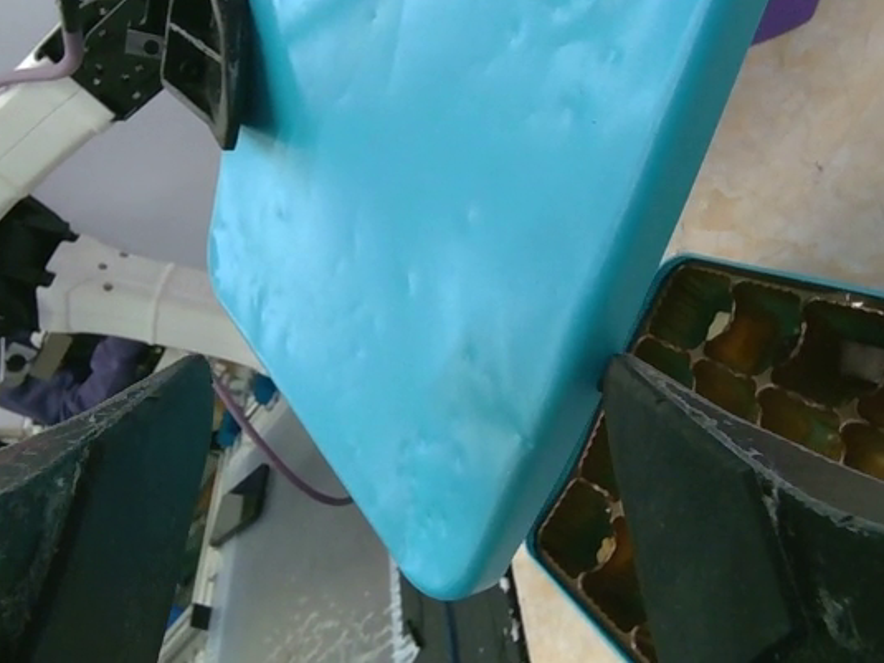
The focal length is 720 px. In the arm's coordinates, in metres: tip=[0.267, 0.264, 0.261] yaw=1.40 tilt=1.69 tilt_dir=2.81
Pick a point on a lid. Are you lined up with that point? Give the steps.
Lid: pixel (508, 14)
Where the gripper would land if lowered straight down: (469, 401)
Error right in the image ≈ 0.059 m
Error up in the image ≈ 0.046 m
Image right, in the arm's axes = (cos(yaw), sin(yaw)) = (cos(1.40), sin(1.40)) = (0.170, 0.985)
Image up, in the arm's axes = (-sin(yaw), cos(yaw)) = (-0.985, 0.170)
Move = error right × image right + error up × image up = 0.059 × (0.170, 0.985) + 0.046 × (-0.985, 0.170) = (-0.035, 0.066) m
Target = tip + move = (0.267, 0.264) + (-0.035, 0.066) = (0.232, 0.330) m
Distance to move = √((-0.035)² + 0.066²) = 0.075 m
Lined up (within 0.02 m)? 0.075 ≥ 0.02, so no
